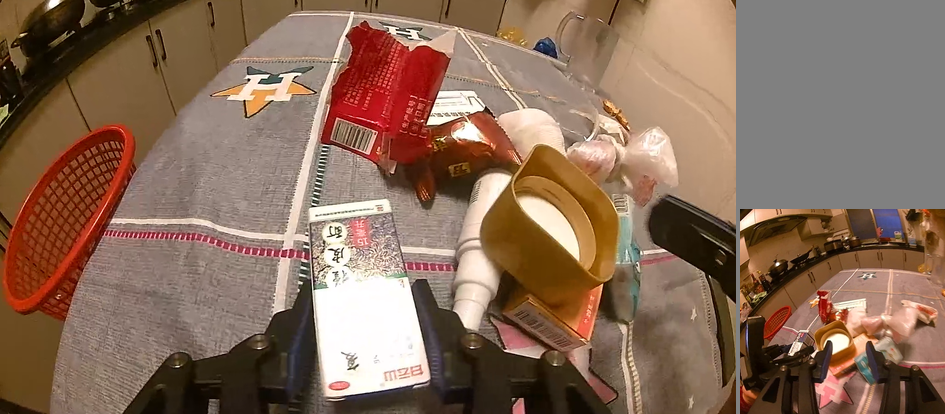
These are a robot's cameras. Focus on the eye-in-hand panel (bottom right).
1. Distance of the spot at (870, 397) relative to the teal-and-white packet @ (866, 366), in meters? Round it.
~0.06 meters
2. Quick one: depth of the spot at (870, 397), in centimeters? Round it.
~11 centimeters
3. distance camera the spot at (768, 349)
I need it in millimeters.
~161 millimeters
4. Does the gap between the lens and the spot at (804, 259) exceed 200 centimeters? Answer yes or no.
no
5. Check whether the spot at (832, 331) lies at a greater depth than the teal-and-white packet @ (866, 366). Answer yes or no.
yes
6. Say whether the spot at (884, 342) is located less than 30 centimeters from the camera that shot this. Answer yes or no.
yes
